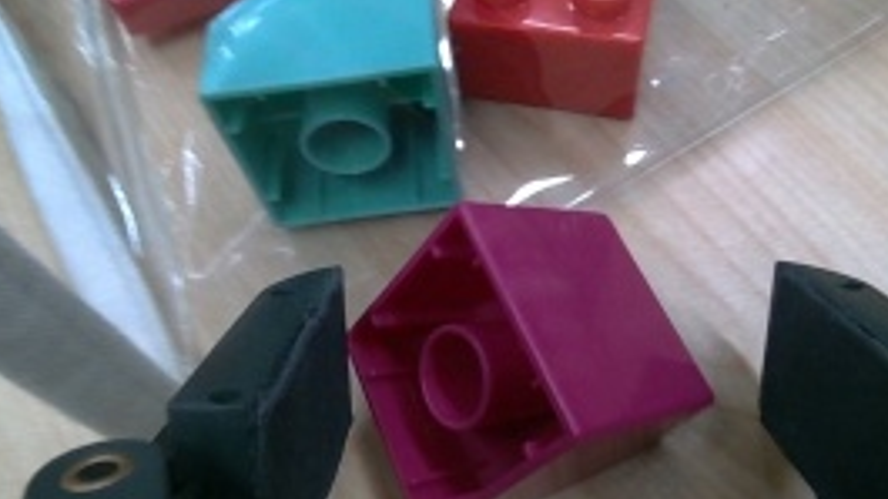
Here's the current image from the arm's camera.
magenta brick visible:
yes
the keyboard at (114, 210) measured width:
no keyboard in view
